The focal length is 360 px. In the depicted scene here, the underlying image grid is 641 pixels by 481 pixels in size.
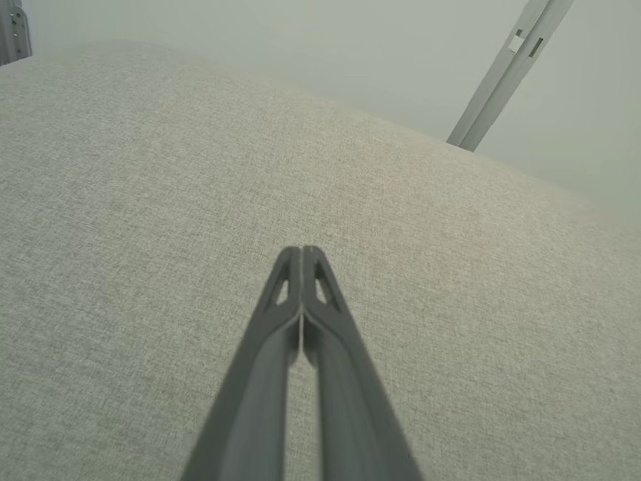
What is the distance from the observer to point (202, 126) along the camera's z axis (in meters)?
0.30

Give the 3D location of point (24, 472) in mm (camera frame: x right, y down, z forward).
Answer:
(-108, 86, 120)

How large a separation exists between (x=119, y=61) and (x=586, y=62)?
803 mm

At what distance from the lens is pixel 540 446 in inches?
7.57

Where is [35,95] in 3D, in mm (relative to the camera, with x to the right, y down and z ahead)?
(-231, -119, 268)

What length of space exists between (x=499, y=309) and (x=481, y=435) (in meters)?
0.09

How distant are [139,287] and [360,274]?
12.8cm

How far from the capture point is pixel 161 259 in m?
0.19

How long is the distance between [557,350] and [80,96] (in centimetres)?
40.2

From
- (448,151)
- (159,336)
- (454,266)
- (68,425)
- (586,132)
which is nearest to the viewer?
(68,425)

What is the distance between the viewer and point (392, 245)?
258mm

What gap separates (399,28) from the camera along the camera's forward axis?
68.0 centimetres

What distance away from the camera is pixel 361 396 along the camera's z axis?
6.3 centimetres

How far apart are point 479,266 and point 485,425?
0.12 meters

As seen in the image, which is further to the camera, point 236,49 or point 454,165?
point 236,49

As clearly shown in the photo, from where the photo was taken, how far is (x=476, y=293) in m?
0.25

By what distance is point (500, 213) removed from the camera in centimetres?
34.6

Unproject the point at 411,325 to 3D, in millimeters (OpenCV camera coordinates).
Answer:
(53, 49, 215)

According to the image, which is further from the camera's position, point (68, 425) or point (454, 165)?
point (454, 165)

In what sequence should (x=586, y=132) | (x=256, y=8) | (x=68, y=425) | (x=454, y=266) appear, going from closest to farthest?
(x=68, y=425)
(x=454, y=266)
(x=256, y=8)
(x=586, y=132)

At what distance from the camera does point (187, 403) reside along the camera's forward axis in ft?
0.50

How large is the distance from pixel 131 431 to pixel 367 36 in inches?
29.36
